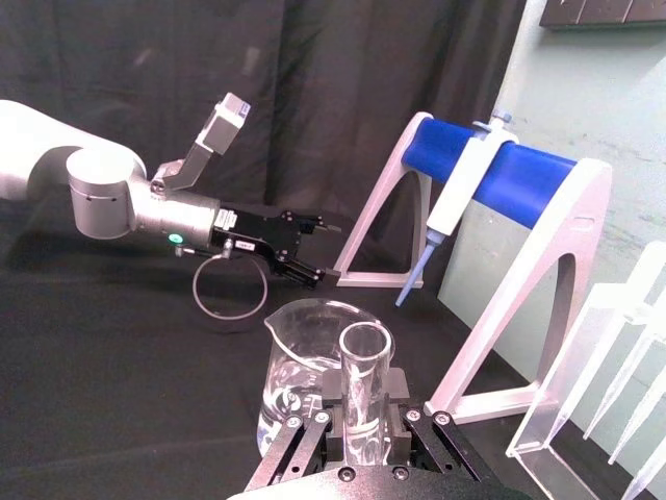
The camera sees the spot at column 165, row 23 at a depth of 715 mm.
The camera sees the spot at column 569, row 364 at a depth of 347 mm.
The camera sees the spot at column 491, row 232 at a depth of 950 mm.
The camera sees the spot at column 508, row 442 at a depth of 412 mm.
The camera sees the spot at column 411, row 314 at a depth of 617 mm.
